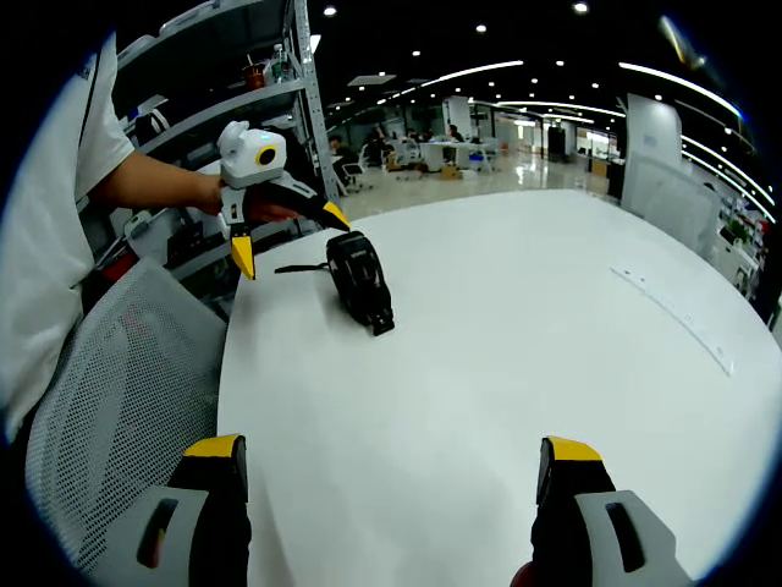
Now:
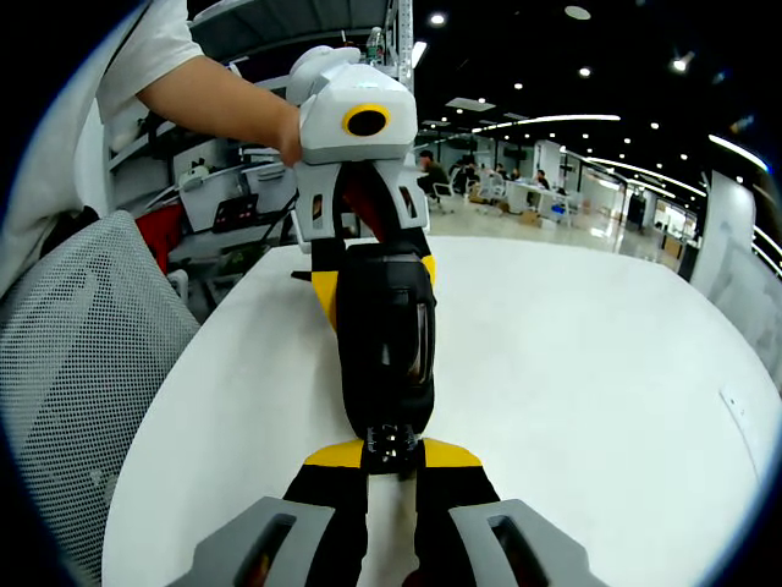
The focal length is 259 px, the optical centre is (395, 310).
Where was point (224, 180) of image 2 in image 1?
[167, 217]
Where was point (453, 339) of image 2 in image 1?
[397, 275]
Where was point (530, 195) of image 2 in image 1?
[446, 150]
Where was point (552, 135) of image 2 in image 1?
[458, 89]
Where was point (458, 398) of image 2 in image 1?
[408, 300]
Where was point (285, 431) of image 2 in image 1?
[324, 343]
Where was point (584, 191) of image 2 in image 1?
[500, 135]
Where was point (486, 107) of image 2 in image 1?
[387, 78]
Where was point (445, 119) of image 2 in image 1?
[348, 98]
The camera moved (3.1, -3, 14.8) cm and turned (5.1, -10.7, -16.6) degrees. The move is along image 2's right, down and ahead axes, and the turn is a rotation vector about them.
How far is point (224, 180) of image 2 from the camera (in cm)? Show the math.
In image 1: (167, 217)
Lens distortion: too large to triangulate
Estimated depth ≈ 92.0 cm
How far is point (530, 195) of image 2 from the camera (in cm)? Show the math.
In image 1: (446, 150)
Lens distortion: too large to triangulate
Estimated depth ≈ 396.1 cm
